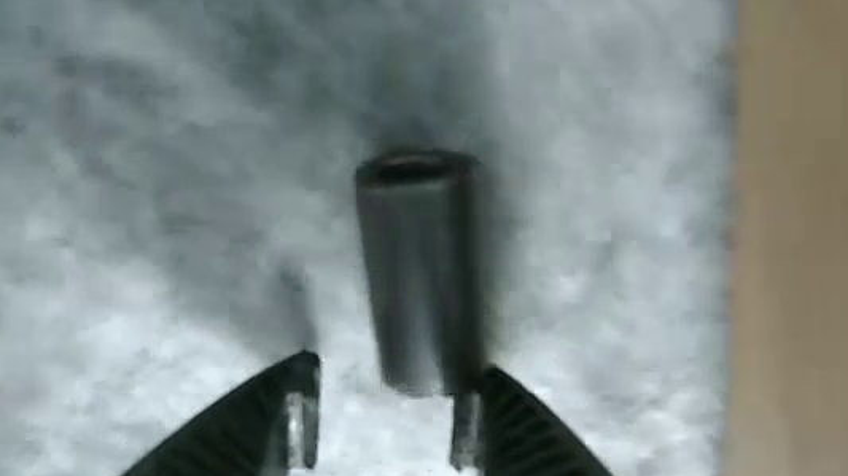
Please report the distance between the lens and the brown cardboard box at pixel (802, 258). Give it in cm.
It's about 9.3 cm away.

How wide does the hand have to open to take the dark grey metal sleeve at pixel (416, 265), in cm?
Somewhere near 1.6 cm.

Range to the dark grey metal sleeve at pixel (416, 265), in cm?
Close to 10.1 cm.

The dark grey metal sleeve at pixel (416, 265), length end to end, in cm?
Roughly 3.9 cm at its longest.

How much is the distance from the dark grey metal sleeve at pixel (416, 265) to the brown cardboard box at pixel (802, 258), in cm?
About 5.0 cm.

